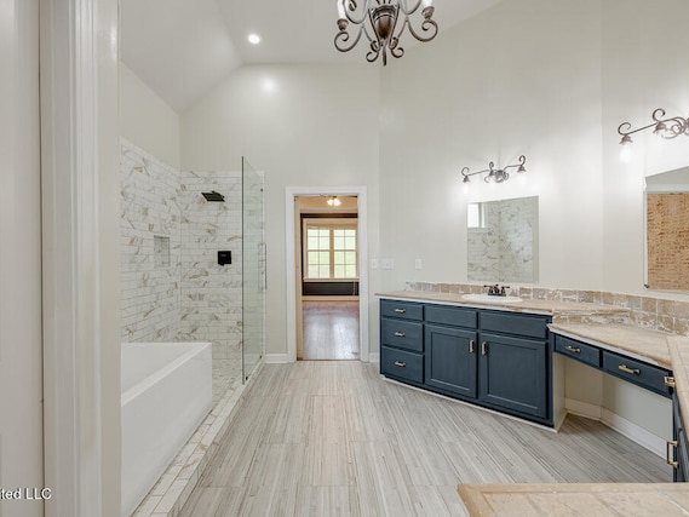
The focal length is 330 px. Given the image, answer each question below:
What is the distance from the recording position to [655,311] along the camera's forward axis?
2242mm

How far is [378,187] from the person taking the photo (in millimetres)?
3936

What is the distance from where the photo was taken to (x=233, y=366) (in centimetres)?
361

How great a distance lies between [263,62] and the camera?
3834mm

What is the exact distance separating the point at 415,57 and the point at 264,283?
3058 millimetres

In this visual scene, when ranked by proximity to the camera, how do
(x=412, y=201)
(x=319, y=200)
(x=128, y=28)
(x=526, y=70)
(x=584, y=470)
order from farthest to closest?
1. (x=319, y=200)
2. (x=412, y=201)
3. (x=526, y=70)
4. (x=128, y=28)
5. (x=584, y=470)

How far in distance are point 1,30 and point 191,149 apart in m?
3.28

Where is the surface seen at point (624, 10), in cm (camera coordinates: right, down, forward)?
(202, -180, 249)

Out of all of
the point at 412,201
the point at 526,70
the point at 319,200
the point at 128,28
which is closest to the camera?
the point at 128,28

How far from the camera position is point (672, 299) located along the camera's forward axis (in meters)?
2.15

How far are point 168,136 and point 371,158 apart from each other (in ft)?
7.51

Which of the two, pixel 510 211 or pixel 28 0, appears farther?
pixel 510 211

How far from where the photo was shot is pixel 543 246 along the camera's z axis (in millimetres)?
2950

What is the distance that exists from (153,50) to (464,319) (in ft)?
11.7

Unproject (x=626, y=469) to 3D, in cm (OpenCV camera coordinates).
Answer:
(165, 124, 202)

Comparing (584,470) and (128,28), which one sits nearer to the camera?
(584,470)

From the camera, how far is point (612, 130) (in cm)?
257

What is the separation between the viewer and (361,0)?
9.86ft

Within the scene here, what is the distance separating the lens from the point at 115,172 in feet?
3.53

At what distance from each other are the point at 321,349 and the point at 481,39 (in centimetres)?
390

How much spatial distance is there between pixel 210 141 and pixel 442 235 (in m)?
2.88

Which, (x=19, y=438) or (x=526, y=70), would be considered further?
(x=526, y=70)

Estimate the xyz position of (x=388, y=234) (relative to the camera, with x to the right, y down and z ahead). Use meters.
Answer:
(0.50, -0.28, 3.86)
